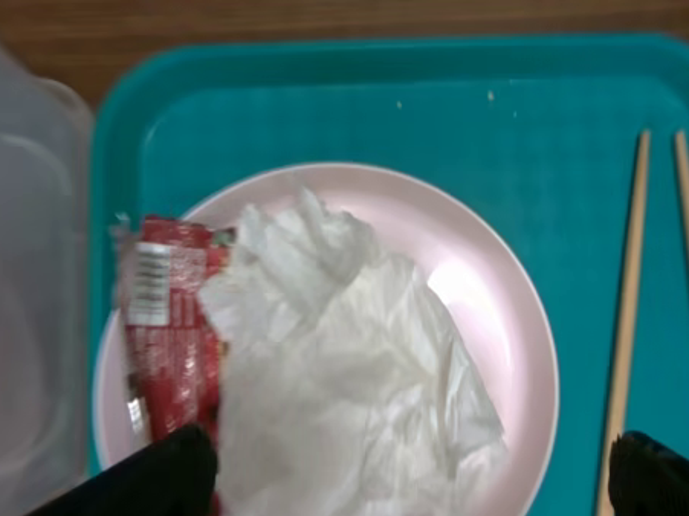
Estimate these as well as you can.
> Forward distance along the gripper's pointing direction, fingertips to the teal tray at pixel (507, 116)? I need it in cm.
19.2
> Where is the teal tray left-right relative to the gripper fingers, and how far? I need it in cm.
4.7 right
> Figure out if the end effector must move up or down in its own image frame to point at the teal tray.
up
